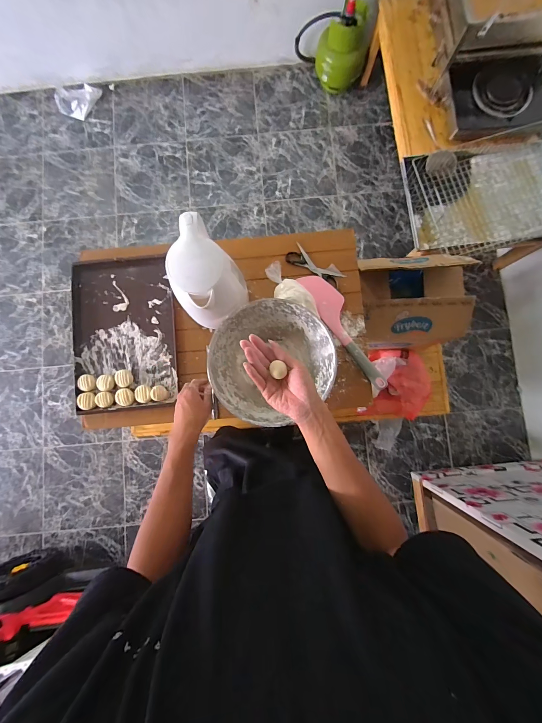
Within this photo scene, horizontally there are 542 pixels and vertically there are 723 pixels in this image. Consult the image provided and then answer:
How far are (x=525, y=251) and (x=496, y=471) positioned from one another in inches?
37.90

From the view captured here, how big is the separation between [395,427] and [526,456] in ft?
2.06

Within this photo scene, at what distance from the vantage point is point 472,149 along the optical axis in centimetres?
114.6

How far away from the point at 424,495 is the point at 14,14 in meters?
2.82

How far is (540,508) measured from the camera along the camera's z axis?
2.942 feet

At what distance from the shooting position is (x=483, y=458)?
140.2 cm

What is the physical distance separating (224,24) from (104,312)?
1.71 meters

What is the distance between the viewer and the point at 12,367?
1497 mm

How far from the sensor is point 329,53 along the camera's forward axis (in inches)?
56.37

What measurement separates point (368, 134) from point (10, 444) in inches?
93.33

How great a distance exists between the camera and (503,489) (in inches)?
40.72

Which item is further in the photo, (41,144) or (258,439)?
(41,144)

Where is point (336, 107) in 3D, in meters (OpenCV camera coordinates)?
(0.346, -1.348, 1.564)

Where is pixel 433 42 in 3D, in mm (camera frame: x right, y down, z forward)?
(681, -1334, 1235)

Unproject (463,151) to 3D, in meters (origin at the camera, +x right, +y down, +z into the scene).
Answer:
(0.747, -0.818, 1.146)

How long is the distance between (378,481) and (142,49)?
8.090ft

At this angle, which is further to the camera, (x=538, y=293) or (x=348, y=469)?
(x=538, y=293)

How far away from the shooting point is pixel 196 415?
1.808ft

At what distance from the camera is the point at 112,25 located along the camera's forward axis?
141.2 cm

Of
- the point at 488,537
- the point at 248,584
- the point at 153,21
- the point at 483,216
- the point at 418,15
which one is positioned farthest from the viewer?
the point at 153,21

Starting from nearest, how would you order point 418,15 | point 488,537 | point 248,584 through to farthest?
point 248,584, point 488,537, point 418,15

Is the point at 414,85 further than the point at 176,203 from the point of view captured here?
No

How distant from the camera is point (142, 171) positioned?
156.3 centimetres
